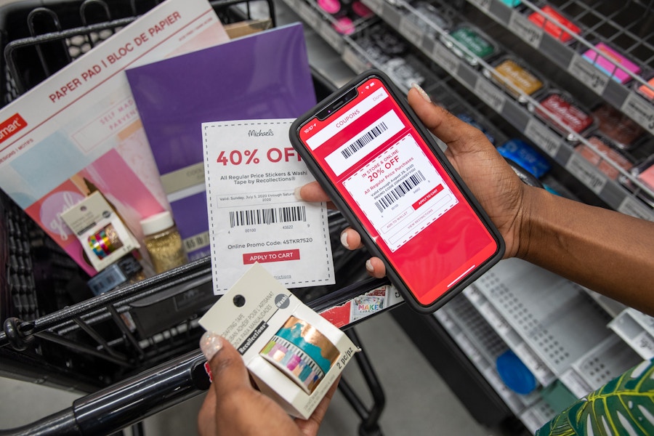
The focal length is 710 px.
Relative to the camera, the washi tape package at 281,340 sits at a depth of 41.8 cm.
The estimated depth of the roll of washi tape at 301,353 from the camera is 41.2 cm.
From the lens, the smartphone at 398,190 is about 48.5 cm away.
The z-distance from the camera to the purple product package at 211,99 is 56.1 cm.
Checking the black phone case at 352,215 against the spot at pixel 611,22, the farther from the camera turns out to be the spot at pixel 611,22.
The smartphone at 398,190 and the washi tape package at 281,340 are 13.6 cm apart.
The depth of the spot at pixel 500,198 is 53.9 cm.
